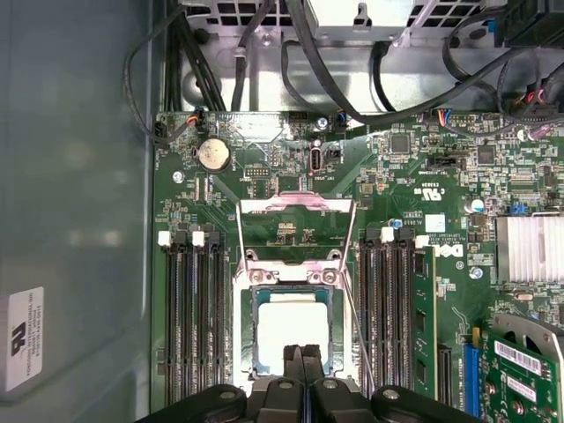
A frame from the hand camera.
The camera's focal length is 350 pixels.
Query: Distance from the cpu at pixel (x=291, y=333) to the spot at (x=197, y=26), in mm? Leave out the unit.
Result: 218
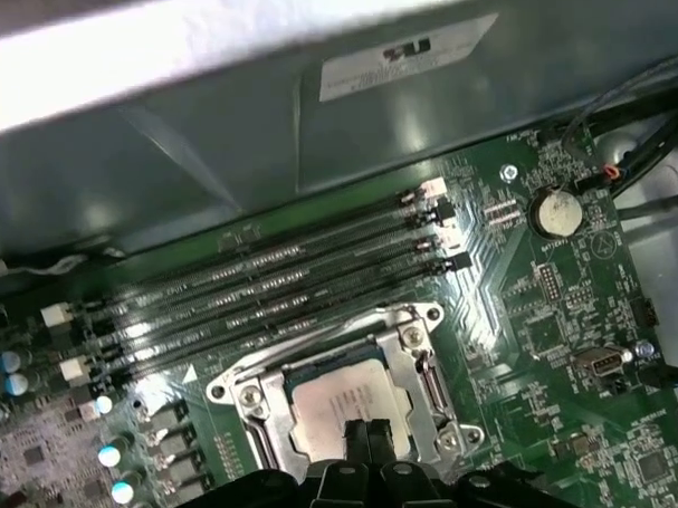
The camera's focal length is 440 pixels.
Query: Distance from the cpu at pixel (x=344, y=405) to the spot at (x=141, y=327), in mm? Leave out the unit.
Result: 87
